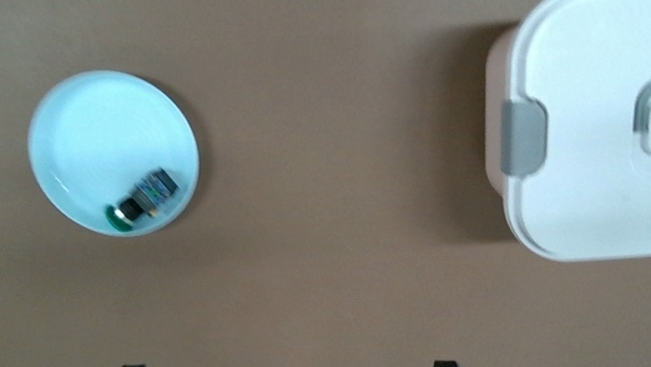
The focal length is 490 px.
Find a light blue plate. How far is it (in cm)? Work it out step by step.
Pixel: (105, 127)
Edges: (51, 91), (176, 216)
Apparent span = √((176 − 51)² + (216 − 91)²) = 177 px
True span ≈ 18.9 cm
Distance from the camera = focal length × true span / apparent span = 490 × 18.9 / 177 = 52.3 cm
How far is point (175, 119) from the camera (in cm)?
54.0
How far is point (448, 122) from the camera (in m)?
0.553
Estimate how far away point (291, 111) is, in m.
0.545
